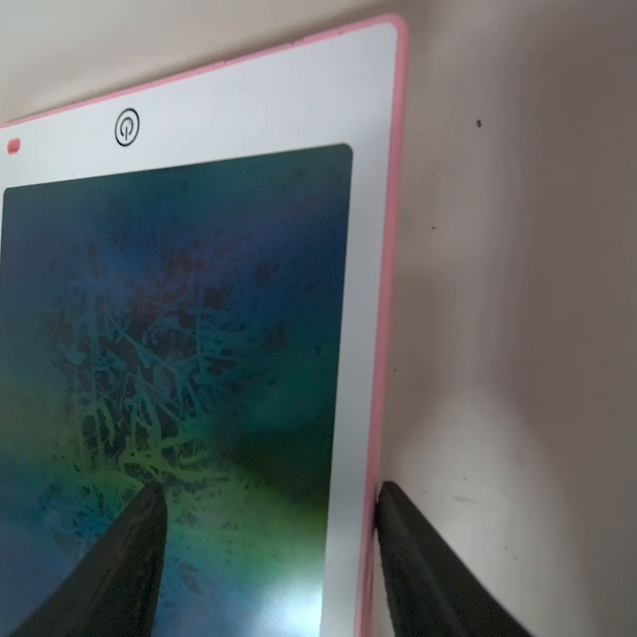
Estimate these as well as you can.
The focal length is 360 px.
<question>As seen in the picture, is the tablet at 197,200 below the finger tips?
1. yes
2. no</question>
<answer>2</answer>
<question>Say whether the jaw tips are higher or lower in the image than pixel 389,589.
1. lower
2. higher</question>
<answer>2</answer>
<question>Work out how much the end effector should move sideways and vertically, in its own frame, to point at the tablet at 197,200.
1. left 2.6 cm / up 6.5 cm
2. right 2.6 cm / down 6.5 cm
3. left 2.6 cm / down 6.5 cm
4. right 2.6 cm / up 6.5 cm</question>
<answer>1</answer>
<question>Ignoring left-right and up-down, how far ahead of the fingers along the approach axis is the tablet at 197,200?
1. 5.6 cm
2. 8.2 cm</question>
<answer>1</answer>
